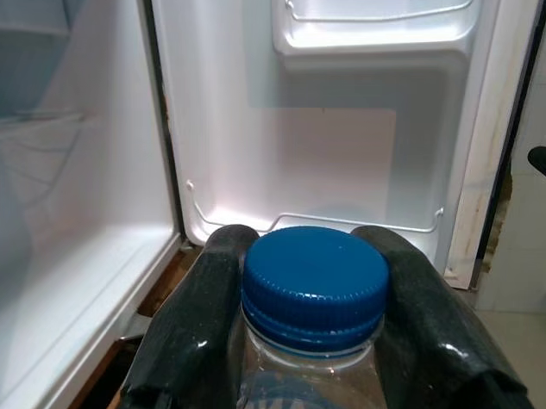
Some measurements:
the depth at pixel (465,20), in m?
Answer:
Roughly 0.334 m
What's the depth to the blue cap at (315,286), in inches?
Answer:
Roughly 2.5 in
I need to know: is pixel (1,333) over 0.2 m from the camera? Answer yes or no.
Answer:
Yes
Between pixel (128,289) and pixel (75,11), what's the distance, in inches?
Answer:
Roughly 13.3 in
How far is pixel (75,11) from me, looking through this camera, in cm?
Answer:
Roughly 41.4 cm
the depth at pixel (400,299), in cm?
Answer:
Roughly 6.5 cm
